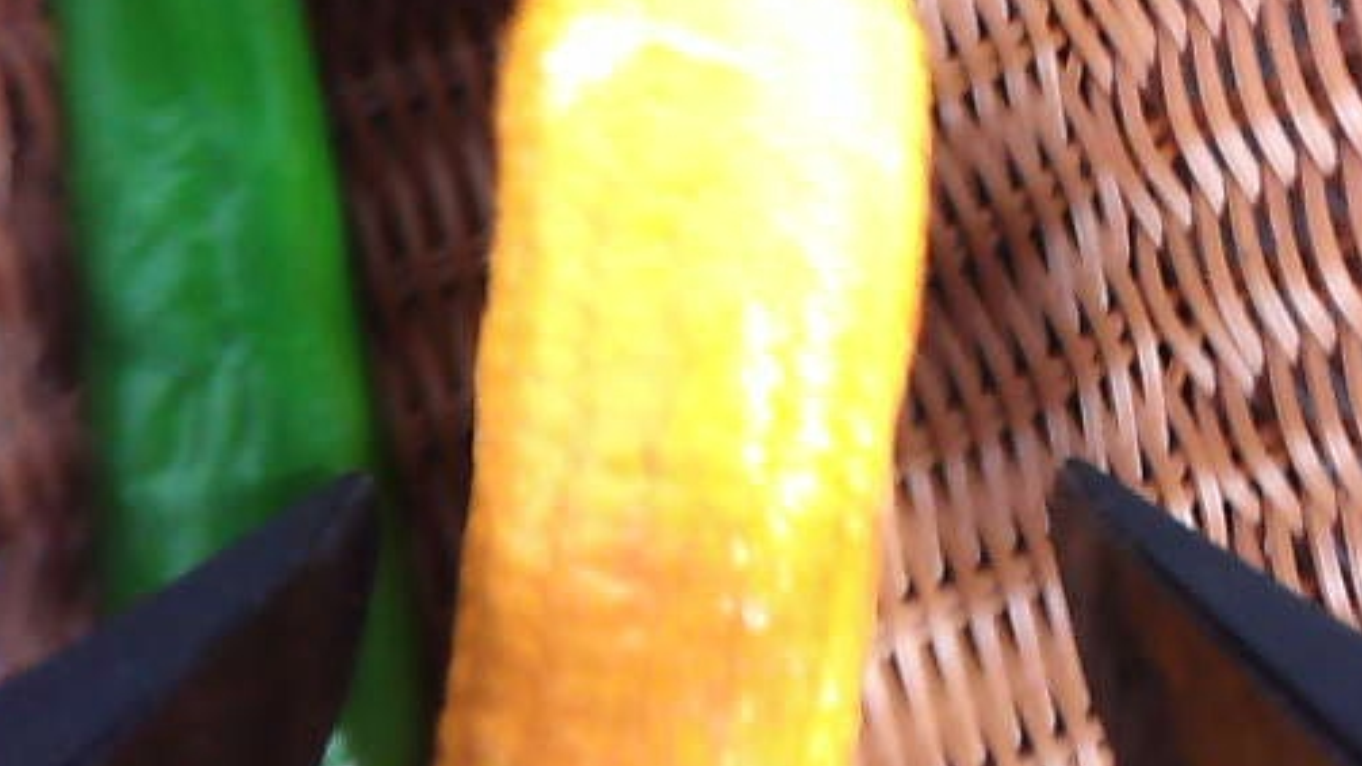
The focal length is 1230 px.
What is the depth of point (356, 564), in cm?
11.7
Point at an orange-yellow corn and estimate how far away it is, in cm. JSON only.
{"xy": [699, 369], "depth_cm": 12.2}
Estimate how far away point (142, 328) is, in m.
0.130
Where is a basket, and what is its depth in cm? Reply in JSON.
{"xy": [1241, 96], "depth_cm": 15.9}
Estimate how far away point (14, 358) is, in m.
0.134
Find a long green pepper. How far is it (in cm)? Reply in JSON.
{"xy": [199, 152], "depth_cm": 13.4}
